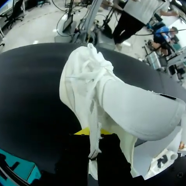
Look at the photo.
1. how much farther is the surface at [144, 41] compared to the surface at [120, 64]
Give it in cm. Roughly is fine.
156 centimeters.
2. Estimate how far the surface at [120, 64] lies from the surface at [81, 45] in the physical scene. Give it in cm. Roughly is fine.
16 centimeters.
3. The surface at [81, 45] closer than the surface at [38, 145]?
No.
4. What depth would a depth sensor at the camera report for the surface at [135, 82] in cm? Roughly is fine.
28 centimeters.
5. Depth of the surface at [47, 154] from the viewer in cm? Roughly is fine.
15 centimeters.
